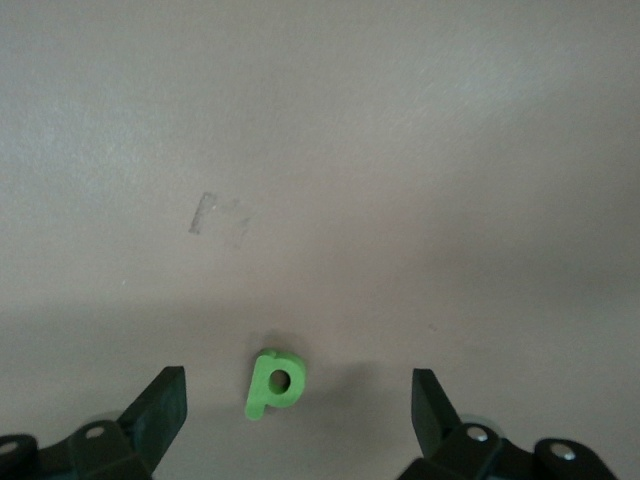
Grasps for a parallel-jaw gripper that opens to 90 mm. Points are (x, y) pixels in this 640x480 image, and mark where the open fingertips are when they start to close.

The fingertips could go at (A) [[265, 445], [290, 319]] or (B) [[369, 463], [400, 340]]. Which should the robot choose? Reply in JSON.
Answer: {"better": "A", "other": "misses"}

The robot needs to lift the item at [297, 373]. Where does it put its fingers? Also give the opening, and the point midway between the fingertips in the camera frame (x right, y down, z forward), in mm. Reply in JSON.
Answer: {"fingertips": [[229, 374], [324, 392]], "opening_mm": 45, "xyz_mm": [-22, 65, 180]}

